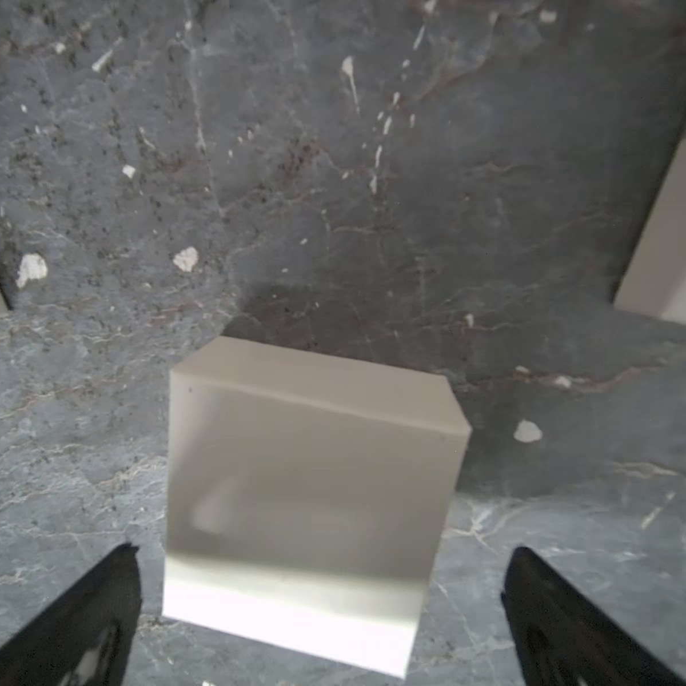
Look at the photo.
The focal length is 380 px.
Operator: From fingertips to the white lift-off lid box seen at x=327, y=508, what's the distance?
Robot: 0.8 inches
